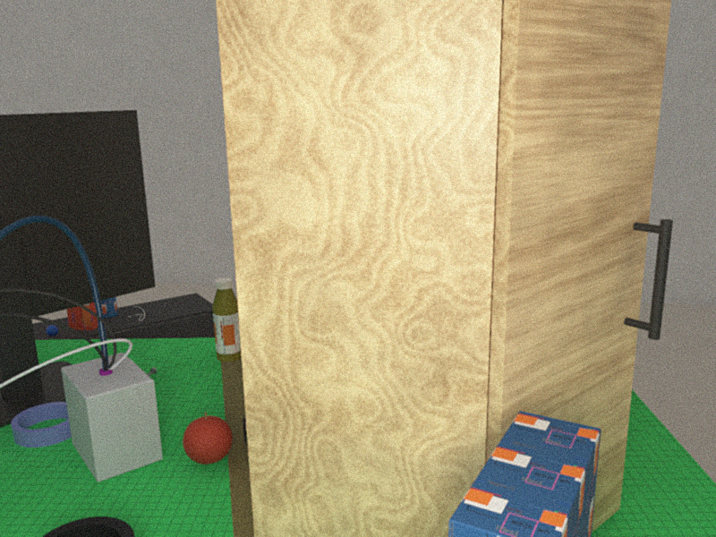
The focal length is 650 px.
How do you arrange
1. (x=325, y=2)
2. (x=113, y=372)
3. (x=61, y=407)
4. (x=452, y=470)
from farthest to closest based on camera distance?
1. (x=61, y=407)
2. (x=113, y=372)
3. (x=452, y=470)
4. (x=325, y=2)

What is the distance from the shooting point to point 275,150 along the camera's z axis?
52.7 cm

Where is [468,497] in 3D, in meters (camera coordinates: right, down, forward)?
(0.071, 0.147, 0.416)

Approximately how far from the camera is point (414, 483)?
57.9 centimetres

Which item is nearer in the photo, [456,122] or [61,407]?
[456,122]

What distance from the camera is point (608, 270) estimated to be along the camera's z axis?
61.7 cm

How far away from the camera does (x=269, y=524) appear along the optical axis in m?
0.63

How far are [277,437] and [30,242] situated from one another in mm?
650

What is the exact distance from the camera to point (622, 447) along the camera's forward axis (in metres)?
0.71

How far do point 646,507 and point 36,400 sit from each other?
2.934 ft

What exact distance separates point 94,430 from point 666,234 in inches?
27.17

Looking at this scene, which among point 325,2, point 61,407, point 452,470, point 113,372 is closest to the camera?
point 325,2

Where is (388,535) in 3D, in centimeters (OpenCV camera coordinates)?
(2.9, 24.8, 60.0)

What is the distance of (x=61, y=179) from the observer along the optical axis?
1.05 metres

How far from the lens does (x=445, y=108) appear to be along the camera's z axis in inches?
19.22

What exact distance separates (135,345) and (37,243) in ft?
1.03

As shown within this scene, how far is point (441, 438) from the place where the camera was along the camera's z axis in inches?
22.09

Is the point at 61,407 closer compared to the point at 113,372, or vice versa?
the point at 113,372

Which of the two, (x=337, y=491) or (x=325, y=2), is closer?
(x=325, y=2)

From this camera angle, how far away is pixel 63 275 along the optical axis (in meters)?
1.07

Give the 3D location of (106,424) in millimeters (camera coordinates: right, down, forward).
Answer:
(-317, 196, 812)

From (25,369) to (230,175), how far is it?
688 mm

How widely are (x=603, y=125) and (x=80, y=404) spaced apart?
687 mm
